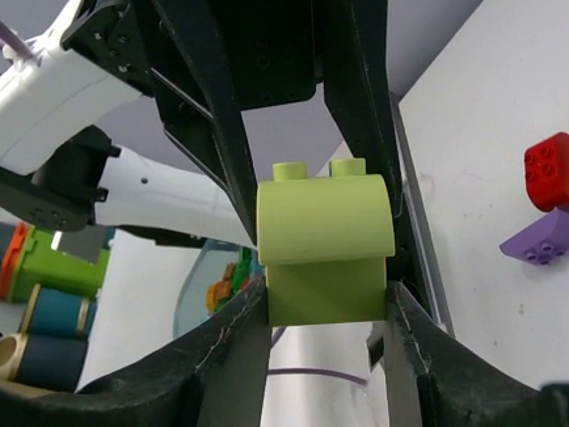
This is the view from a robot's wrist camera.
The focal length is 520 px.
ok so the spot at 434,316 and the spot at 131,123, which one is further away from the camera in this shot
Use a full sentence.
Out of the spot at 434,316 and the spot at 131,123, the one further from the camera is the spot at 131,123.
Find the real distance, not the image one, between the spot at 150,300 and the spot at 298,197. Use a full sentence.
The estimated distance from the spot at 298,197 to the spot at 150,300 is 1791mm.
Is the spot at 12,74 located more distant from the camera compared to the spot at 150,300? (yes/no)
no
The spot at 298,197 — depth? Tell me briefly.
The spot at 298,197 appears at a camera distance of 127mm.
Estimate the true distance between the spot at 434,316 and the spot at 131,123. Use a full sentence.
distance from the spot at 434,316 to the spot at 131,123 is roughly 538mm
How far into the scene is the spot at 106,351, counting from the camera? Tell me briefly.
The spot at 106,351 sits 2306mm from the camera.
the depth at the spot at 260,168? Use a full sentence.
The camera sees the spot at 260,168 at a depth of 892mm.
